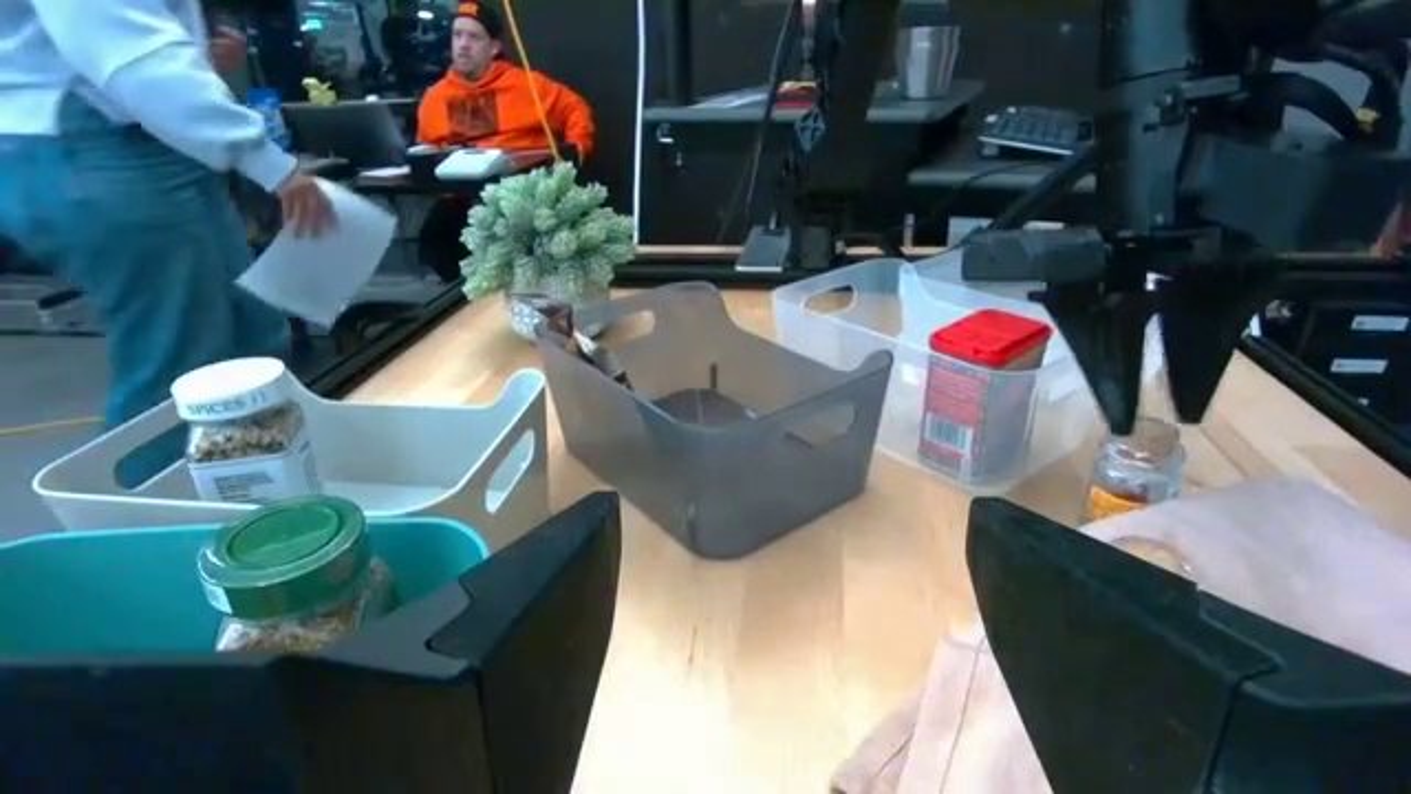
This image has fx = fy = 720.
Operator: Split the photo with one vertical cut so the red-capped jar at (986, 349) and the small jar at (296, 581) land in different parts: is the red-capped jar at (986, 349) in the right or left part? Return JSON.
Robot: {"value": "right"}
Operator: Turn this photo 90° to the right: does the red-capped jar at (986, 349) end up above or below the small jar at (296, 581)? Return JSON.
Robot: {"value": "below"}
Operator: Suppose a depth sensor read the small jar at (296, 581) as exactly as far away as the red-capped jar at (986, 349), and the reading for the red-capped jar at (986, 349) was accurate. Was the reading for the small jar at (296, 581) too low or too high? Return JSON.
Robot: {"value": "too high"}
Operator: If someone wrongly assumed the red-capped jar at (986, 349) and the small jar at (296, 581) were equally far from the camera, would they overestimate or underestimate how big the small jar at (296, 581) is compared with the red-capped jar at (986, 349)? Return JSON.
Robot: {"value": "overestimate"}
